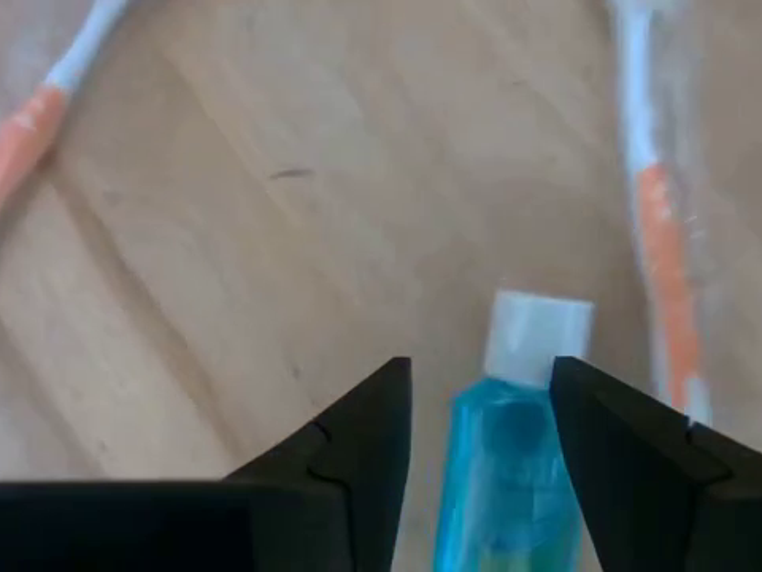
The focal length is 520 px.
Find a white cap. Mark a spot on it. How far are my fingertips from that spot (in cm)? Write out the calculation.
Where the fingertips would meet: at (482, 375), depth ≈ 10.9 cm
White cap: at (542, 326), depth ≈ 11.0 cm
Ahead = object depth - fingertip depth = 11.0 - 10.9 = 0.1 cm
Right of the fingertips ≈ 1.3 cm
Down from the fingertips ≈ -1.0 cm
Total distance = √(ahead² + right² + down²) = √(0.1² + 1.3² + (-1.0)²) = 1.6 cm
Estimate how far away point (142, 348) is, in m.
0.150
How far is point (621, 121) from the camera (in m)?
0.123
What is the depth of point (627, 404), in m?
0.081
